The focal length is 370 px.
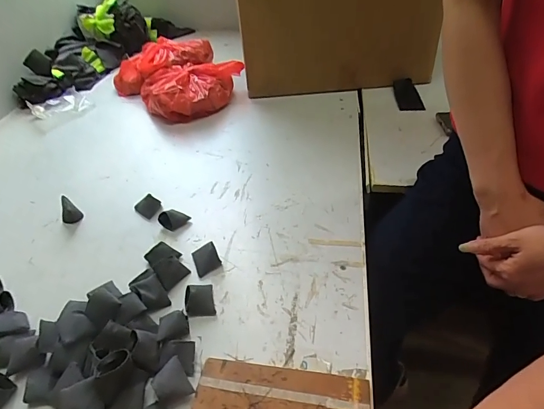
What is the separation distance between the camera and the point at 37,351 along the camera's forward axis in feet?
1.373

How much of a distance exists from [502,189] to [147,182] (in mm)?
560

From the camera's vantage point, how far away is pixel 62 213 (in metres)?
0.611

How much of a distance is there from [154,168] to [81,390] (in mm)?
433

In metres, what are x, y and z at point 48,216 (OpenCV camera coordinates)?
(-0.383, 0.021, 0.636)

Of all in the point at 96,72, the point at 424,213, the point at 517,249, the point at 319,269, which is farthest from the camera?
the point at 96,72

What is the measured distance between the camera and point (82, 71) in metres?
1.017

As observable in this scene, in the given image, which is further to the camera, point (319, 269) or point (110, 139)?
point (110, 139)

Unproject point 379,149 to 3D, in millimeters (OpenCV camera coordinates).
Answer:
(202, -103, 694)

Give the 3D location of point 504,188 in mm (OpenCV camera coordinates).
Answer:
(265, -18, 422)

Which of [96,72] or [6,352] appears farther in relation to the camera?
[96,72]

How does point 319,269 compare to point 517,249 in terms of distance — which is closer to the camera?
point 517,249

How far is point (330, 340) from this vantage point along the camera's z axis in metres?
0.433

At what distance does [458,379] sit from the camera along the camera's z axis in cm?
104.4

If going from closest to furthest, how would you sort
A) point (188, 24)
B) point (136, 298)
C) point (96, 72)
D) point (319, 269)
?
point (136, 298) → point (319, 269) → point (96, 72) → point (188, 24)

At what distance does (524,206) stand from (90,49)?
114.4 cm

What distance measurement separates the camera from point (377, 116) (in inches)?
31.02

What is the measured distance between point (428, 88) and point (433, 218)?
0.426 meters

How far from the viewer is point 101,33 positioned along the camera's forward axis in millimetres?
1105

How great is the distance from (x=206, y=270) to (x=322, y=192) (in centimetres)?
23.6

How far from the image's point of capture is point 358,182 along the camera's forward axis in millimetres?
655

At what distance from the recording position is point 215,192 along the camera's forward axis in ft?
2.146

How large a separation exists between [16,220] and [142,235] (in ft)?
0.784
